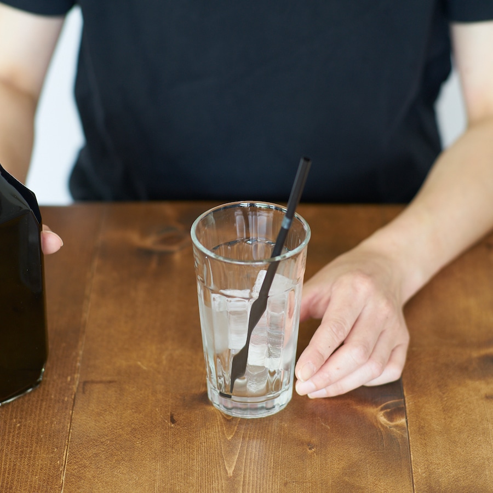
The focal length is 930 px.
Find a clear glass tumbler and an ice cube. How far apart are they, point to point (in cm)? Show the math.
Clear glass tumbler: pixel (234, 297), depth ~ 63.5 cm
Ice cube: pixel (237, 322), depth ~ 64.3 cm
Gap in the image plane ~ 1.8 cm
Depth gap = 64.3 - 63.5 = 0.8 cm
Distance = sqrt(gap in the image plane**2 + depth gap**2) = sqrt(1.8**2 + 0.8**2) = 2.0 cm
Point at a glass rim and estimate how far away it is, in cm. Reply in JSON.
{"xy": [250, 205], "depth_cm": 66.9}
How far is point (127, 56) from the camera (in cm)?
95.4
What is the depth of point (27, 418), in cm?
66.6
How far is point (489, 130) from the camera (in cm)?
89.3
